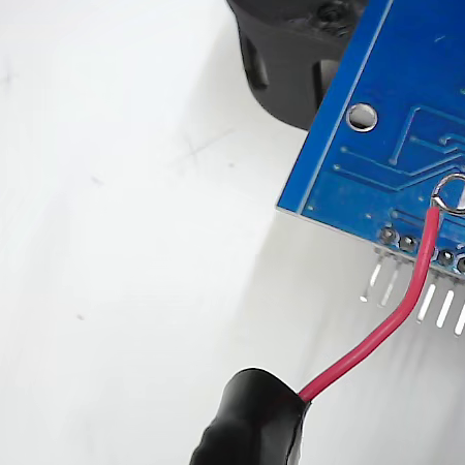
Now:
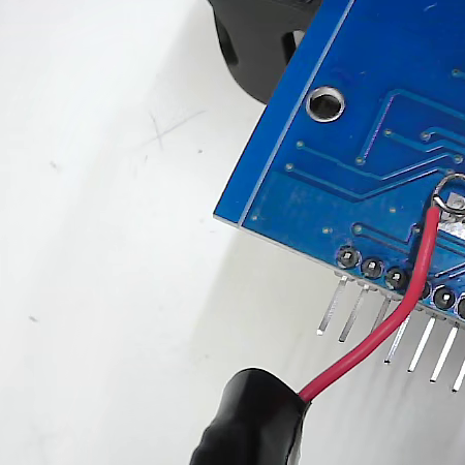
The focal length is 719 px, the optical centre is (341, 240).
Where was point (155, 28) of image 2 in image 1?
[183, 58]
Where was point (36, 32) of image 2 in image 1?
[70, 62]
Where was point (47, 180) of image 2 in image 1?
[89, 195]
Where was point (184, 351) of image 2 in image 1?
[225, 341]
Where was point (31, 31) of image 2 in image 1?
[64, 61]
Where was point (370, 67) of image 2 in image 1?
[396, 87]
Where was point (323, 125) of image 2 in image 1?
[362, 134]
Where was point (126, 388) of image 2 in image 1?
[173, 376]
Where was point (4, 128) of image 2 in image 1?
[45, 149]
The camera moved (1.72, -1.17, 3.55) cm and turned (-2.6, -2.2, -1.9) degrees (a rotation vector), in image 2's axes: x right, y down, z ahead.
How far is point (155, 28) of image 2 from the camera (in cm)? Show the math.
In image 1: (183, 58)
Lens distortion: too large to triangulate
Depth ≈ 25.1 cm
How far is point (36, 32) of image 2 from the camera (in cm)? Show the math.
In image 1: (70, 62)
Lens distortion: too large to triangulate
Depth ≈ 25.7 cm
